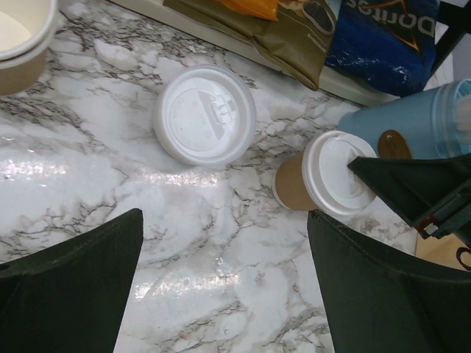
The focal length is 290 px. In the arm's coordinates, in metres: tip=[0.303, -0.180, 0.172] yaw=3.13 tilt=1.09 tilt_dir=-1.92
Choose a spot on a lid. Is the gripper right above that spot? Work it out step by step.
Lid: at (334, 187)
Going straight down, the gripper lands at: (145, 215)
Gap right in the image ≈ 0.154 m
Gap up in the image ≈ 0.025 m
Image right, in the arm's axes = (cos(yaw), sin(yaw)) = (cos(3.13), sin(3.13)) = (-1.000, 0.012)
Image up, in the arm's axes = (-sin(yaw), cos(yaw)) = (-0.012, -1.000)
Move = gap right × image right + gap up × image up = 0.154 × (-1.000, 0.012) + 0.025 × (-0.012, -1.000) = (-0.154, -0.023) m
Target = tip + move = (0.303, -0.180) + (-0.154, -0.023) = (0.149, -0.203) m
Distance to move = √((-0.154)² + (-0.023)²) = 0.156 m
Lined up (within 0.02 m)? 0.156 ≥ 0.02, so no
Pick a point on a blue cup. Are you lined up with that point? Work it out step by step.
Blue cup: at (422, 117)
Going straight down, the gripper lands at: (145, 215)
Gap right in the image ≈ 0.291 m
Gap up in the image ≈ 0.113 m
Image right, in the arm's axes = (cos(yaw), sin(yaw)) = (cos(3.13), sin(3.13)) = (-1.000, 0.012)
Image up, in the arm's axes = (-sin(yaw), cos(yaw)) = (-0.012, -1.000)
Move = gap right × image right + gap up × image up = 0.291 × (-1.000, 0.012) + 0.113 × (-0.012, -1.000) = (-0.292, -0.110) m
Target = tip + move = (0.303, -0.180) + (-0.292, -0.110) = (0.011, -0.290) m
Distance to move = √((-0.292)² + (-0.110)²) = 0.312 m
Lined up (within 0.02 m)? 0.312 ≥ 0.02, so no
